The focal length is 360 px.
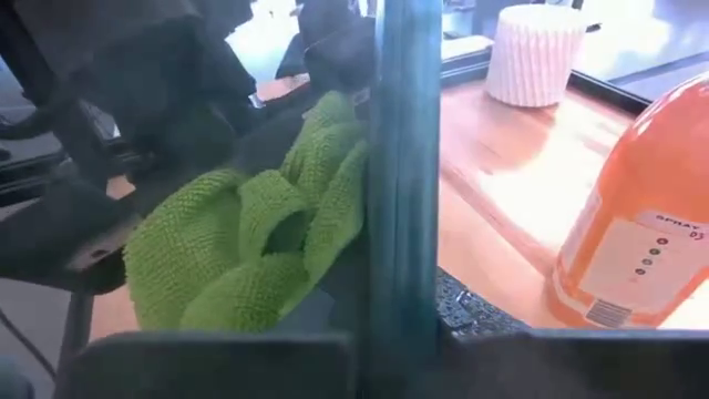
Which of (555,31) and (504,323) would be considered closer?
(504,323)

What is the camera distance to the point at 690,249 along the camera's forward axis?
0.664 feet

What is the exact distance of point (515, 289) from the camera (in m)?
0.341

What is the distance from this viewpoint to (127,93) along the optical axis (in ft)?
0.474

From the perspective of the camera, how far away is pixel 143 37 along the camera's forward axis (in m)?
0.136

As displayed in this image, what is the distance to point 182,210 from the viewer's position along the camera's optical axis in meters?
0.117

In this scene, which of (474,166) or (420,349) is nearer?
(420,349)

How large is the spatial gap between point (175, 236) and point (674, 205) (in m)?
0.245

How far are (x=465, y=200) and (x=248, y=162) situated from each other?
1.145 feet

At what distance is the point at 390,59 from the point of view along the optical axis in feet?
0.218

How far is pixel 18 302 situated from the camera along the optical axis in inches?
14.08

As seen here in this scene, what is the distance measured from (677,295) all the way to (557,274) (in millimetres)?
72

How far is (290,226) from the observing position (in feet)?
0.365

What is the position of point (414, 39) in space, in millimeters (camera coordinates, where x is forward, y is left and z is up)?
(65, -11, 29)

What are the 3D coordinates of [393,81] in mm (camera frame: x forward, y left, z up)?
(66, -7, 22)

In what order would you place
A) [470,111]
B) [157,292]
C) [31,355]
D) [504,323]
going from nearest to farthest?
[504,323], [157,292], [31,355], [470,111]

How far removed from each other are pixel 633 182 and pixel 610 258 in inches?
2.05
